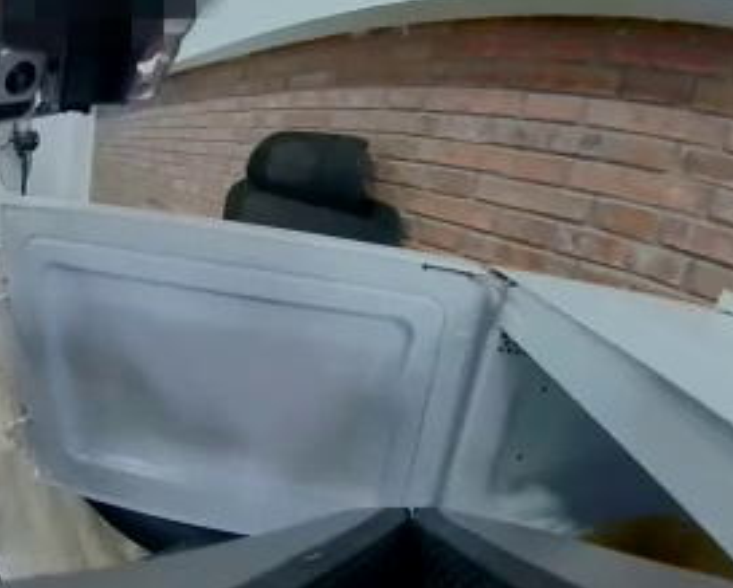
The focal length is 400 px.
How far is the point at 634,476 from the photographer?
31.3 cm

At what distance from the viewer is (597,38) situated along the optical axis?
581 millimetres

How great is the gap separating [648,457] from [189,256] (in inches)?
9.92

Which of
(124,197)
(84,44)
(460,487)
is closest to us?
(84,44)

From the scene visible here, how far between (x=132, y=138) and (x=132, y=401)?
2.759 metres

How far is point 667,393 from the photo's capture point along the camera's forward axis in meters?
0.103

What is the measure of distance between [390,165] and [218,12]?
0.954 m

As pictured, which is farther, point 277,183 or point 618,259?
point 277,183

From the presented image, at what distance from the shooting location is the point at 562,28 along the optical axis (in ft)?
2.037

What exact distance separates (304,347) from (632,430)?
19.6cm

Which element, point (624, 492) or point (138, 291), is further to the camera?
point (624, 492)

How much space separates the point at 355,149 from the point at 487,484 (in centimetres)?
80.6

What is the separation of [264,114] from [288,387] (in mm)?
1257

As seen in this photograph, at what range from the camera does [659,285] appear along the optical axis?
55.3 cm

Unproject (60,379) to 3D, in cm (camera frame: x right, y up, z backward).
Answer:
(-23.4, -6.2, -27.2)

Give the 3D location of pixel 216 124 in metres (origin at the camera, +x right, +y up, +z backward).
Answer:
(-0.611, 0.676, -1.547)

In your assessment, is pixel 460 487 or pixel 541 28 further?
pixel 541 28

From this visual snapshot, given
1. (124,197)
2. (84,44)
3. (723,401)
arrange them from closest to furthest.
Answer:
(723,401), (84,44), (124,197)

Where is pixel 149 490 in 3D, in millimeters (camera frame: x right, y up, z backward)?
(-176, -152, -287)

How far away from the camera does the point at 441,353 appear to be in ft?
0.844

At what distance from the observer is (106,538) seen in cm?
94.3

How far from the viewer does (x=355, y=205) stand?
3.059 ft

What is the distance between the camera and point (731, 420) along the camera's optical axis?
0.079 meters
